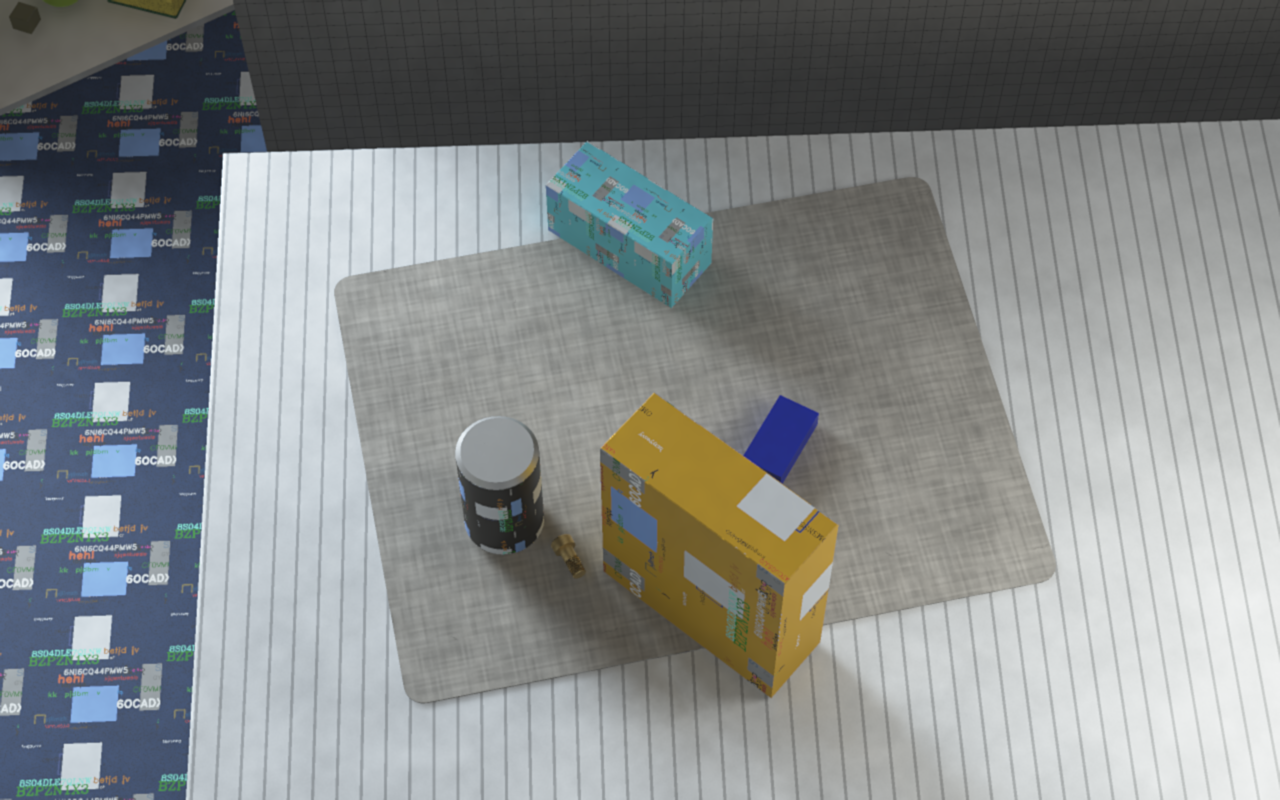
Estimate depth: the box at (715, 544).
Roughly 1.77m from the viewpoint.
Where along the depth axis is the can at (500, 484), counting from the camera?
The depth is 1.88m.
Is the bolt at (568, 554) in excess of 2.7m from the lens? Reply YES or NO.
NO
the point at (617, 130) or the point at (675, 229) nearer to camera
The point at (675, 229) is in front.
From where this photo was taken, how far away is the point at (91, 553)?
Its depth is about 2.99m.
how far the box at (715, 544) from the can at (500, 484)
roughly 0.20m
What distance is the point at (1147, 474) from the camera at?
It's about 2.02m away.
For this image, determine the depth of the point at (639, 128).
Close to 2.56m.
